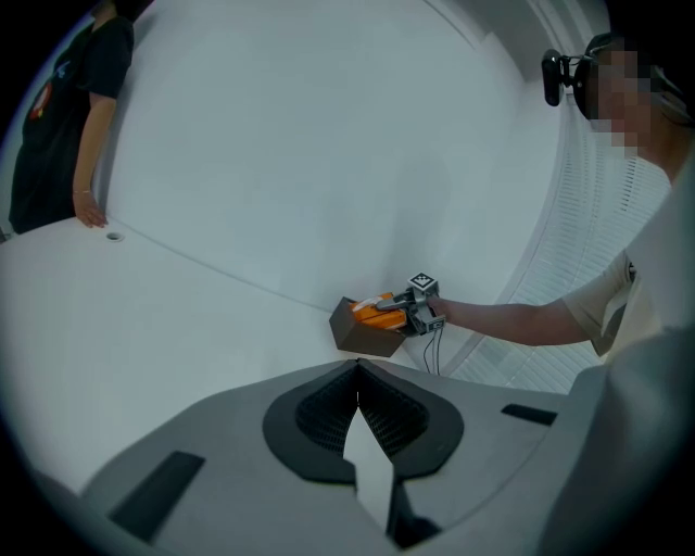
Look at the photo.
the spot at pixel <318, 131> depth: 35.2cm.
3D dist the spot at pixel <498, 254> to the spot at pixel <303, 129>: 84.9cm.
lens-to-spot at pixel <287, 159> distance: 36.7cm.
